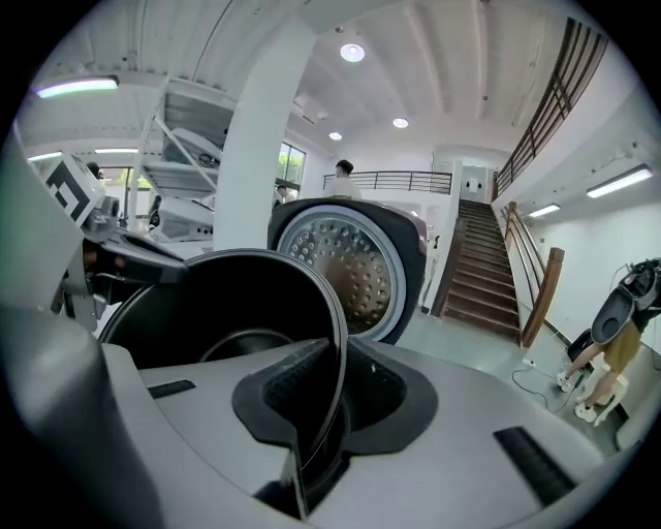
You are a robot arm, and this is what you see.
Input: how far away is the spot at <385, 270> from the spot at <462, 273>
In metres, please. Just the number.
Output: 2.906
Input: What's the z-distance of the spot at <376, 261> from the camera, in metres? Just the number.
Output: 0.192
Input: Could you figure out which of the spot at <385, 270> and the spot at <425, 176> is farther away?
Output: spot at <425, 176>
